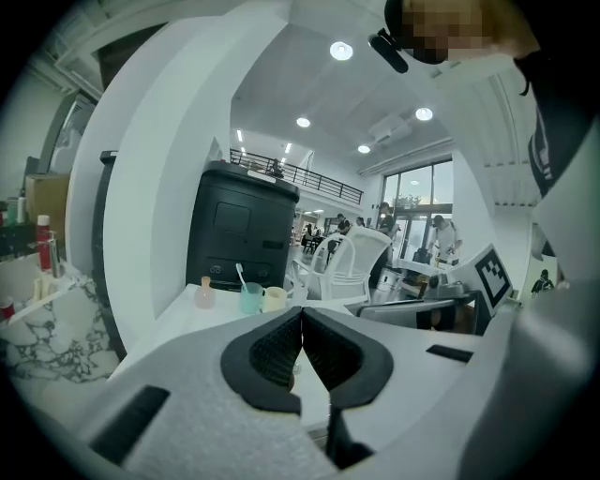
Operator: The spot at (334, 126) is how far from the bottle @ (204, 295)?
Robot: approximately 20.8 ft
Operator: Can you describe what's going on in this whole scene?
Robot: A gripper with dark jaws points across a white table holding small colourful cups, with a large black container behind them. Beyond is a bright, high-ceilinged room with white chairs, tall windows, an upper level with a railing and several people in the background. Someone with a blurred face leans in at the upper right, and a marbled surface with assorted items is on the left.
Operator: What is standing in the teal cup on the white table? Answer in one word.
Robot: Toothbrush
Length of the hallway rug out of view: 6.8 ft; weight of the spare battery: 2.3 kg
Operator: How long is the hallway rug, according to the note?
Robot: 6.8 ft
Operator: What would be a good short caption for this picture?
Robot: Gripper's view of cups in a bright, open room
